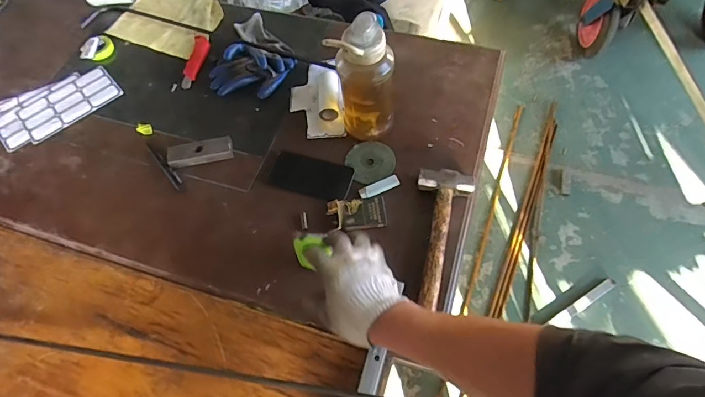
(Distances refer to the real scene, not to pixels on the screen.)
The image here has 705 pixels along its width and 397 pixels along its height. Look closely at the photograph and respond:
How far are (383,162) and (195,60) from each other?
20.17 inches

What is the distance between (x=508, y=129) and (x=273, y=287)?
1400 millimetres

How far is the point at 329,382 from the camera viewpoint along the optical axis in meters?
0.632

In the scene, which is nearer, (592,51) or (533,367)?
(533,367)

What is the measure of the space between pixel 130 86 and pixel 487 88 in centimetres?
78.4

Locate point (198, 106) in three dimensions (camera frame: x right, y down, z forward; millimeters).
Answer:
(-334, -199, 911)

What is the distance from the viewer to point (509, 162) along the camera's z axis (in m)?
1.684

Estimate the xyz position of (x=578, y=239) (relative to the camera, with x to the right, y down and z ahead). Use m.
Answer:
(0.823, 0.148, 1.534)

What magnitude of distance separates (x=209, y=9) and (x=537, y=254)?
1294mm

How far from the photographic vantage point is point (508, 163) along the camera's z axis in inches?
66.39

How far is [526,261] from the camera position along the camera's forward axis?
1.484m

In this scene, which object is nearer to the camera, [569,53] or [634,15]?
[634,15]

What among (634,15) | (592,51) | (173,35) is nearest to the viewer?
(173,35)

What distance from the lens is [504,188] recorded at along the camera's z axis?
1643mm

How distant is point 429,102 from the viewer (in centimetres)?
88.1

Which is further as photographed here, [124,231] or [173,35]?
[173,35]

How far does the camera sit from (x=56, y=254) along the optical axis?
758 millimetres

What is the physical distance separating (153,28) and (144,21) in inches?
1.71

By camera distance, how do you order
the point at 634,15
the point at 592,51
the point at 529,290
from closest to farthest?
the point at 529,290, the point at 634,15, the point at 592,51

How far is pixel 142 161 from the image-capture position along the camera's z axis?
851 millimetres

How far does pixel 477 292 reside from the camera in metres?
1.446

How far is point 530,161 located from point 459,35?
779 millimetres

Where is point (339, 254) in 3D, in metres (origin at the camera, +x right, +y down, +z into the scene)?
(-0.018, 0.076, 0.579)
